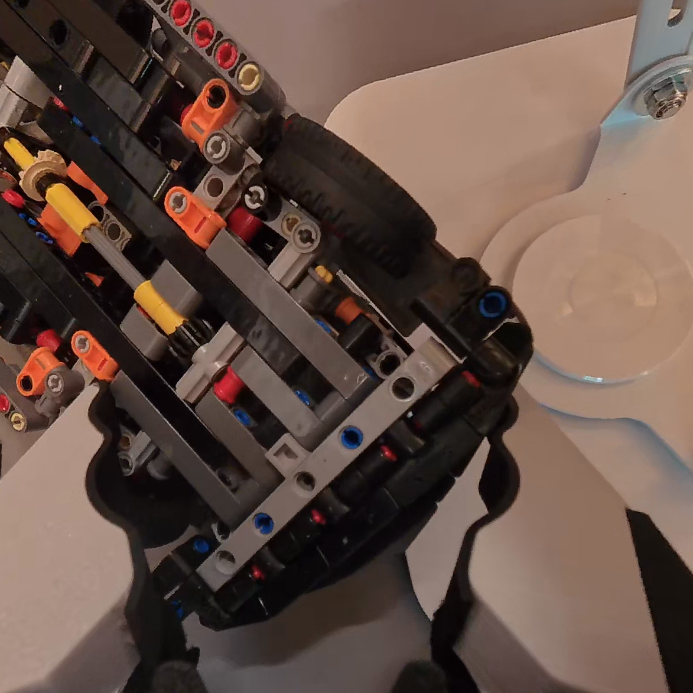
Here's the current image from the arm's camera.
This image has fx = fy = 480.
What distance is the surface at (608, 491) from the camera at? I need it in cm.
Roughly 9.1 centimeters
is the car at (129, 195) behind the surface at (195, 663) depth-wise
Nope
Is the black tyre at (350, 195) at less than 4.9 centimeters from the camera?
Nope
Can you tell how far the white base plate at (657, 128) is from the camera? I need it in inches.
Roughly 8.1 inches
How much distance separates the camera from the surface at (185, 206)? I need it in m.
Roughly 0.118 meters
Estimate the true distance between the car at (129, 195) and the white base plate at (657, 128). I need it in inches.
Roughly 7.6 inches
